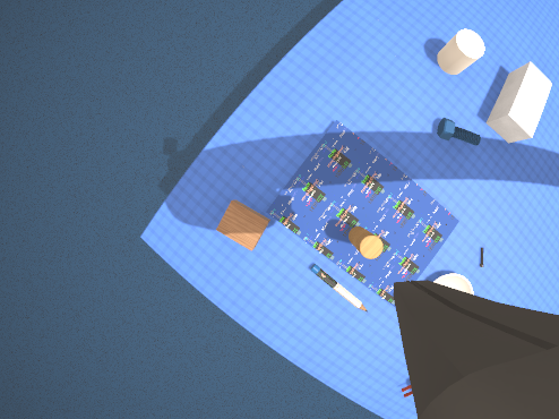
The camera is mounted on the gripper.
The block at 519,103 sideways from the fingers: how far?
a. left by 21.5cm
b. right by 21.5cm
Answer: b.
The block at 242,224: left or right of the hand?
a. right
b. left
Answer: b.
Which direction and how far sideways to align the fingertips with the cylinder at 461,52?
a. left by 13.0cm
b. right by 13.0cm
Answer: b.
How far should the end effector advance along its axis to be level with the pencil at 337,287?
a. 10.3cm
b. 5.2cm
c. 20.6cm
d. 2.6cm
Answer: c.
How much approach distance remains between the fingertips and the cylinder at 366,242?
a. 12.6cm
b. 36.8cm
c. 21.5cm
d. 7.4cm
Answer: a.
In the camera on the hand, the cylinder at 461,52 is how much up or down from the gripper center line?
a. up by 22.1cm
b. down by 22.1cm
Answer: a.
